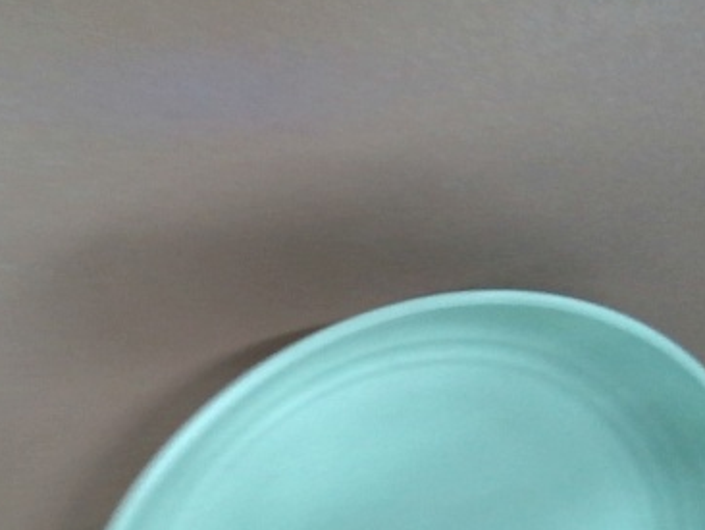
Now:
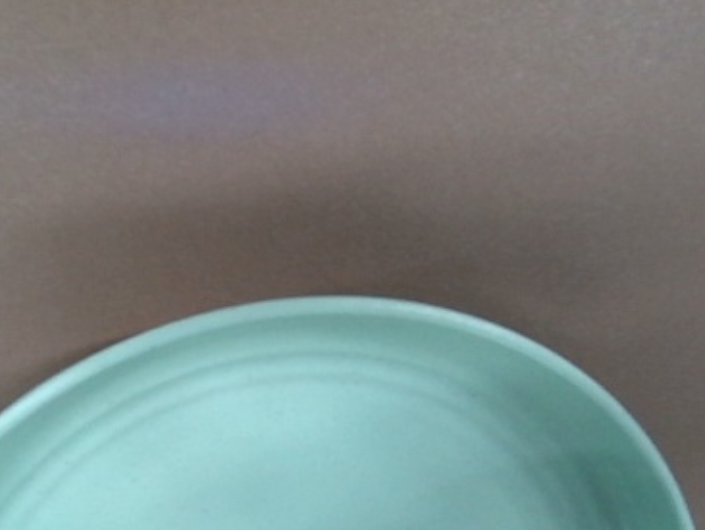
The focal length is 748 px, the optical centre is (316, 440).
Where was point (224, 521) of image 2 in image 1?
[359, 490]
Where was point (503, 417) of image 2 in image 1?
[593, 379]
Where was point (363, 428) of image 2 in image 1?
[472, 399]
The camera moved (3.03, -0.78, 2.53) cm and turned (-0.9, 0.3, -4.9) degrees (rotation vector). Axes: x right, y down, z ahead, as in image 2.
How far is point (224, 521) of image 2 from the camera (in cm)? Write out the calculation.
Match in image 1: (359, 490)
Lens distortion: small
With the camera's turn undone = (359, 490) rotated by (0.9, -0.3, 4.9) degrees = (351, 482)
Parallax in x = 351 − 224 = 127 px
Pixels from centre = 351 − 316 = 35 px
Depth = (focal length × move right − pixels from centre × move ahead) ÷ parallax = (748 × 3.03 − 35 × 2.53) ÷ 127 = (2266.44 − 88.55) ÷ 127 = 2177.89 ÷ 127 = 17.1 cm
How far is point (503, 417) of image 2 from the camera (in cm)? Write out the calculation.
Match in image 1: (593, 379)
Lens distortion: small
With the camera's turn undone = (593, 379) rotated by (0.9, -0.3, 4.9) degrees = (594, 391)
Parallax in x = 594 − 503 = 91 px
Pixels from centre = 594 − 316 = 278 px
Depth = (focal length × move right − pixels from centre × move ahead) ÷ parallax = (748 × 3.03 − 278 × 2.53) ÷ 91 = (2266.44 − 703.34) ÷ 91 = 1563.1 ÷ 91 = 17.2 cm
